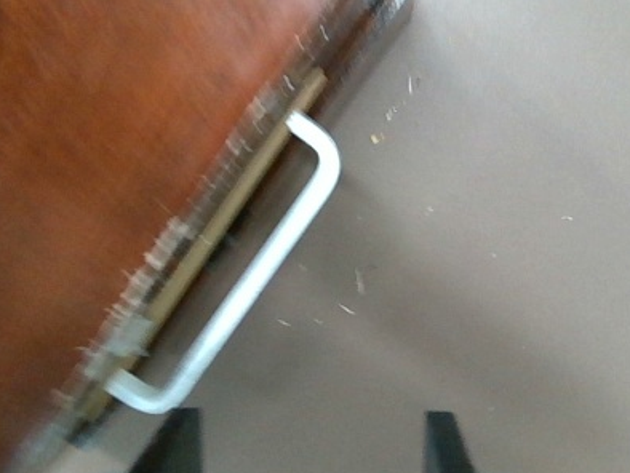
Question: The handle @ column 251, row 283 — depth (centimeters)? Format: JSON
Answer: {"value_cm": 28.6}

Question: Estimate the distance between the camera and the point at column 398, row 146. Report lengths in centimeters. Format: JSON
Answer: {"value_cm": 41.7}

Question: What depth does the camera see the point at column 411, row 254 at (centimeters)? Format: JSON
Answer: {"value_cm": 43.3}

Question: Give the depth of the point at column 242, row 424 relative to the camera. Report lengths in centimeters. Format: JSON
Answer: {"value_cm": 48.4}

Question: When you look at this photo, can you tell me which of the two, the point at column 467, row 10 or the point at column 231, row 403, is positioned farther away from the camera that took it? Format: JSON
Answer: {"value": "point at column 231, row 403"}

Question: please estimate depth for the point at column 435, row 120
Report lengths in centimeters. Format: JSON
Answer: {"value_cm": 40.9}

Question: Can you tell if the point at column 7, row 186 is more than 10 centimeters away from the camera? Format: JSON
Answer: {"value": true}

